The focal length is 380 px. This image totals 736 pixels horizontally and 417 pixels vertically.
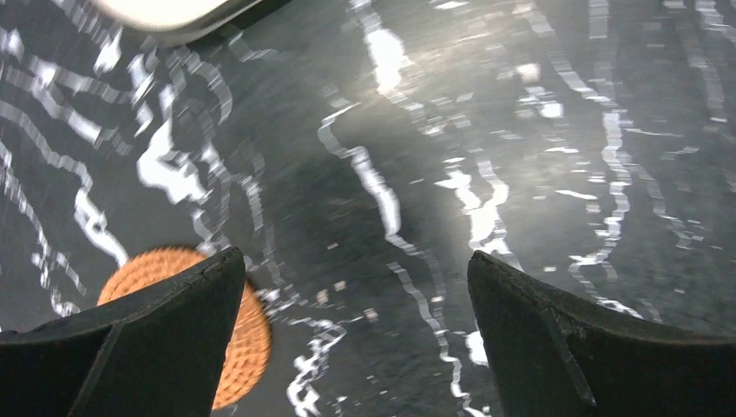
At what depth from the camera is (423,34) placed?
17.7 cm

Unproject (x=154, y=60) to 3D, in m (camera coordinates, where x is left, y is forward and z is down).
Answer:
(0.102, 0.184, -0.075)

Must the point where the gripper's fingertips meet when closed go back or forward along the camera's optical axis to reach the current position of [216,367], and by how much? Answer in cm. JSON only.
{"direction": "back", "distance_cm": 2.9}

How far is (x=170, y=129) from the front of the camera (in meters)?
0.19

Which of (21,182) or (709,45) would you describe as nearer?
(709,45)

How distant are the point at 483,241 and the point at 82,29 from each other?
0.23 metres

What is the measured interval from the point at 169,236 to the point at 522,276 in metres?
0.18

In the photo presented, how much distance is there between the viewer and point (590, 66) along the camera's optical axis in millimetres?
177

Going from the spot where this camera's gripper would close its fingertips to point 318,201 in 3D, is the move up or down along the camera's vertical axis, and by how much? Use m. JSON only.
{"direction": "up", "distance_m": 0.023}

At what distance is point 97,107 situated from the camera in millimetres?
189

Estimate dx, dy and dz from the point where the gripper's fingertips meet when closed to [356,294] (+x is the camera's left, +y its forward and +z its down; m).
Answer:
(0.000, 0.056, 0.027)

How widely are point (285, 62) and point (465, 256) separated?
0.441 feet

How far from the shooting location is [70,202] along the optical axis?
200 millimetres

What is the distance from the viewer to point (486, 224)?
195 millimetres

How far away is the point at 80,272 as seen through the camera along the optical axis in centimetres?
20.8

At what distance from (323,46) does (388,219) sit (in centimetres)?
9.1

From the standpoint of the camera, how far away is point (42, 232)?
0.20 metres

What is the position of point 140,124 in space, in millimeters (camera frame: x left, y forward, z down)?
(113, 190, -45)

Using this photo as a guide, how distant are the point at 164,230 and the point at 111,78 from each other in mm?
81

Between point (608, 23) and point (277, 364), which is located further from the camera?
point (277, 364)

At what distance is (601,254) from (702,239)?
51mm

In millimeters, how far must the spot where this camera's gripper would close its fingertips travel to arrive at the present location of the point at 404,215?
55

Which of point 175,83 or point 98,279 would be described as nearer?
point 175,83

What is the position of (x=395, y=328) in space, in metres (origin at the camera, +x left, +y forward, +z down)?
(-0.019, 0.209, 0.065)

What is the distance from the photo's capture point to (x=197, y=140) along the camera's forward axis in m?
0.19
